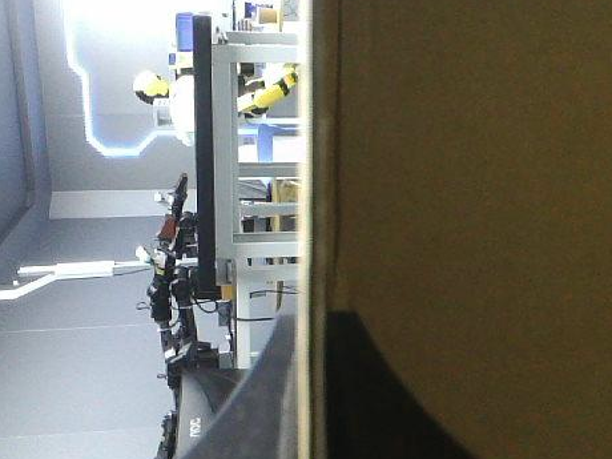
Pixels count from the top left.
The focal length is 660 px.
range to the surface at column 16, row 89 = 394 cm.
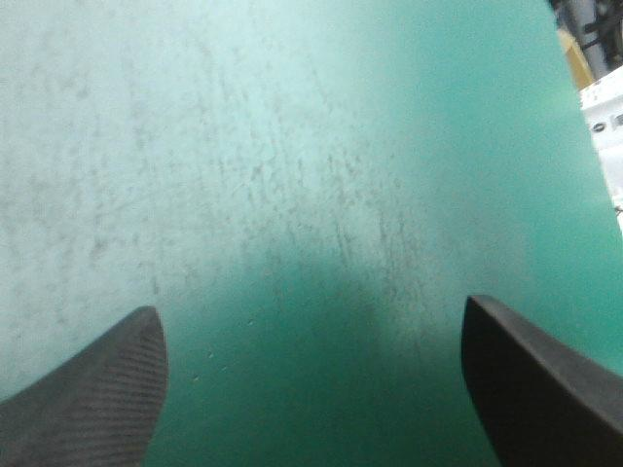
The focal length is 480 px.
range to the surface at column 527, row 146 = 64 cm.
